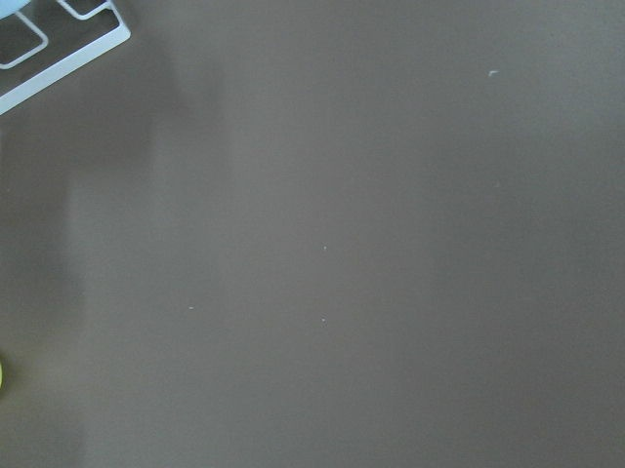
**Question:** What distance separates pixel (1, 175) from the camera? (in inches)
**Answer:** 13.6

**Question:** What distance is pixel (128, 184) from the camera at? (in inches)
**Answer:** 13.2

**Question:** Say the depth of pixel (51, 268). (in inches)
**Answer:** 12.9

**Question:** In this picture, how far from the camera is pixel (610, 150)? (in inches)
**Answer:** 12.2

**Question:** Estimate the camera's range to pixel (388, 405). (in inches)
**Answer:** 11.4

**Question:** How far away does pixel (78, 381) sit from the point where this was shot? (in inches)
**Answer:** 12.2

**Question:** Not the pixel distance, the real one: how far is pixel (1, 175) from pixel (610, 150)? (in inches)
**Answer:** 17.5

